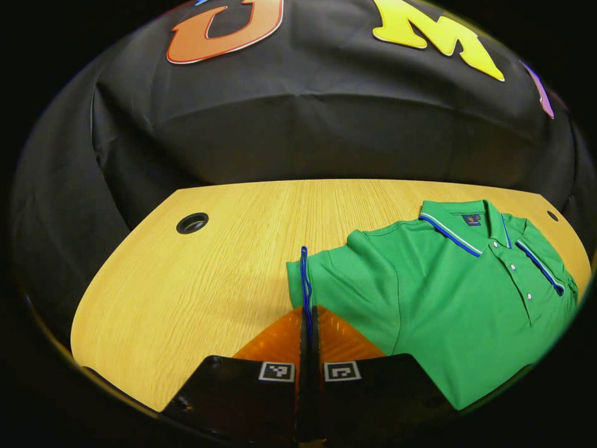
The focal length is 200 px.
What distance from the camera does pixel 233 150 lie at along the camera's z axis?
1.107 feet

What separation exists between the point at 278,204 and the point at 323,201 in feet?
0.213

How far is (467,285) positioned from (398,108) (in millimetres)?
323

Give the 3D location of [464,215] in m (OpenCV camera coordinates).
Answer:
(0.248, -0.016, 0.222)

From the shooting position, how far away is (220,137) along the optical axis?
31.8cm

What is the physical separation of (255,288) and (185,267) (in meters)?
0.095

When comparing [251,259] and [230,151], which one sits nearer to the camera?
[251,259]

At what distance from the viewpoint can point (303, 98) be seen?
27.0cm

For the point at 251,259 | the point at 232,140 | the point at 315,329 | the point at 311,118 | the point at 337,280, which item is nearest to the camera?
the point at 315,329

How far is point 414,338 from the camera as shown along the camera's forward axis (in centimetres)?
10.9

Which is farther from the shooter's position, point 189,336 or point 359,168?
point 359,168

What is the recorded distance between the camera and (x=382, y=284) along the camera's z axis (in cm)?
15.7

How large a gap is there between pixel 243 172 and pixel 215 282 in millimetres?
264

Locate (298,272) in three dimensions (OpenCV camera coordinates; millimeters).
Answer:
(-1, 51, 179)

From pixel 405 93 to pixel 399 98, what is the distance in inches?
0.77

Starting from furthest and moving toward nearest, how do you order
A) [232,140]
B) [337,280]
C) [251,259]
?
1. [232,140]
2. [251,259]
3. [337,280]

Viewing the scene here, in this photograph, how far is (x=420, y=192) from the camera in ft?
0.960

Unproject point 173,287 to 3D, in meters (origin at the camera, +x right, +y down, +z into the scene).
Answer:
(-0.134, 0.074, 0.171)

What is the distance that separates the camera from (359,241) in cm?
19.7

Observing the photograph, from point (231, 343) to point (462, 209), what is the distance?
0.353 meters

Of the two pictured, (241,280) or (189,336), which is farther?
(241,280)

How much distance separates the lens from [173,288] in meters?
0.169

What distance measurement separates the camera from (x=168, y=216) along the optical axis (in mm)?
292
